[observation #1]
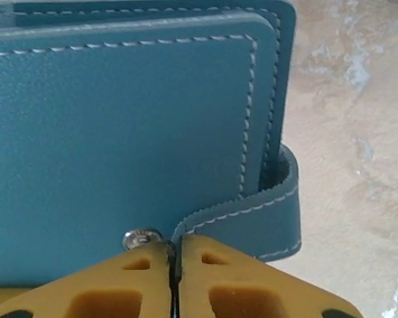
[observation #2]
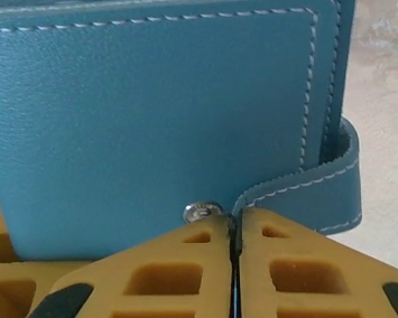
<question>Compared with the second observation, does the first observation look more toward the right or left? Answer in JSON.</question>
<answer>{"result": "right"}</answer>
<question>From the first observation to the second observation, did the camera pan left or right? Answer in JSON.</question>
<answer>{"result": "left"}</answer>
